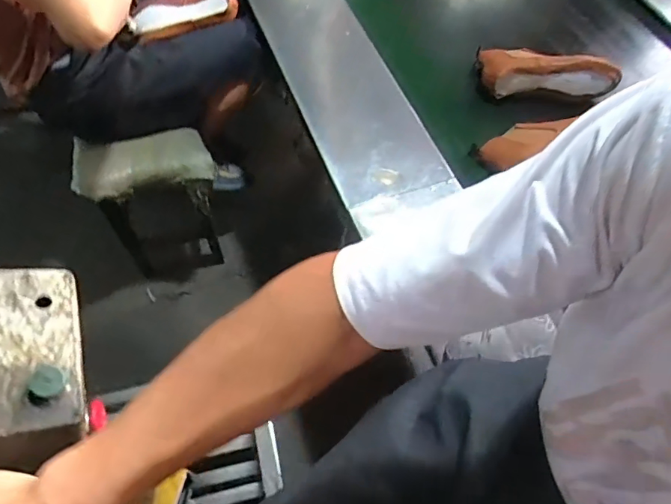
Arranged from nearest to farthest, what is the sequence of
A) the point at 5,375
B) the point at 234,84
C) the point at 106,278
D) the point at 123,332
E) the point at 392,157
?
the point at 5,375 < the point at 392,157 < the point at 234,84 < the point at 123,332 < the point at 106,278

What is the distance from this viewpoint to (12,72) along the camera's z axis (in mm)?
1027

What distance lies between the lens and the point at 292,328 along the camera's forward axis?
0.33 metres

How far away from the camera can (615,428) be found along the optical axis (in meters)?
0.35

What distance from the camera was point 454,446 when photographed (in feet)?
1.89

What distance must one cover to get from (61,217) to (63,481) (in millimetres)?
2072

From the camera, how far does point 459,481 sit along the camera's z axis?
0.56 meters

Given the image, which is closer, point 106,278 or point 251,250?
point 251,250

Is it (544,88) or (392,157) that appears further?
(544,88)

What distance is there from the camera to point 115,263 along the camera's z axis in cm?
229.7

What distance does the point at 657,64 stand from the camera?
140.0 centimetres

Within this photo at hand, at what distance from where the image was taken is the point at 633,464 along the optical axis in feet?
1.06

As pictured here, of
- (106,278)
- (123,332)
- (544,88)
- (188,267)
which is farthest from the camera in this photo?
(106,278)

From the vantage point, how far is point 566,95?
1097 millimetres

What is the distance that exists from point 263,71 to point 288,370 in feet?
3.24

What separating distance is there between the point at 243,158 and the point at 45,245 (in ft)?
4.12

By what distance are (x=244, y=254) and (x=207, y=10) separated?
740mm

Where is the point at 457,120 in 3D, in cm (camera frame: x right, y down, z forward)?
(26.5, -28.4, 107.1)

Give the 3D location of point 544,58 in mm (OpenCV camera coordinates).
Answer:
(436, -405, 1036)

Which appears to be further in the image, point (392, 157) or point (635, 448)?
point (392, 157)

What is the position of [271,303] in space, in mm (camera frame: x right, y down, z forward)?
(-43, 35, 335)

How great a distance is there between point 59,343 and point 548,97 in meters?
1.05

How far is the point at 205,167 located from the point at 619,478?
3.502 feet
